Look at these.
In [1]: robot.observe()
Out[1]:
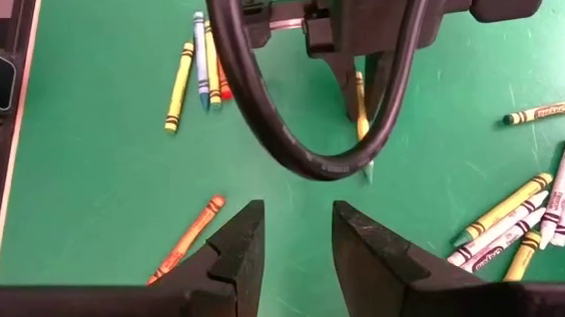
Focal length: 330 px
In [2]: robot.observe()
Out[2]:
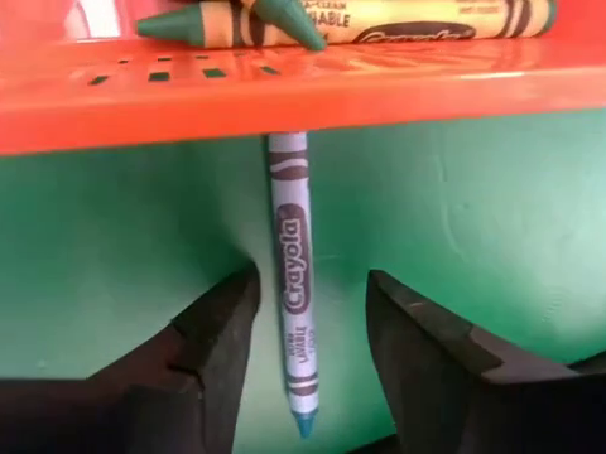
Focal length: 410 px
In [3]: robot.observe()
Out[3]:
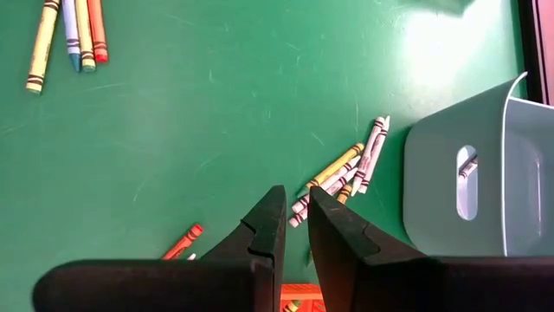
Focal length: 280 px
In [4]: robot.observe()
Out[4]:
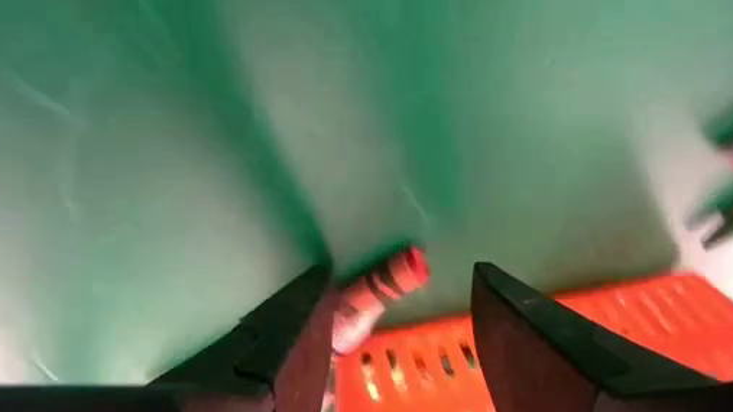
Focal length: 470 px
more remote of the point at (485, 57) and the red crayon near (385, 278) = The red crayon near (385, 278).
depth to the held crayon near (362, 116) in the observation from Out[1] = 25.7 cm.
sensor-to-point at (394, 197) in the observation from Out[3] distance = 31.4 cm.
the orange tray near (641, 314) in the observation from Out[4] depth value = 14.4 cm.
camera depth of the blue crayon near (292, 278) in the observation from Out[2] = 10.3 cm.
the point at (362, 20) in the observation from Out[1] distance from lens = 14.8 cm.
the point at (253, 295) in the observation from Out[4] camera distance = 11.3 cm.
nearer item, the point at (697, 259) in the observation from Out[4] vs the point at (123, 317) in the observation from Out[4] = The point at (123, 317) in the observation from Out[4].
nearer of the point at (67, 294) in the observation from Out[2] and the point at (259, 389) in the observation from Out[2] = The point at (67, 294) in the observation from Out[2].
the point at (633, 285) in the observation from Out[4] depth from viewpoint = 15.3 cm.
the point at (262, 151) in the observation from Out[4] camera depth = 8.2 cm.
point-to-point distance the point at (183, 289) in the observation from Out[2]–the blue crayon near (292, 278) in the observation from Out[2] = 2.7 cm.
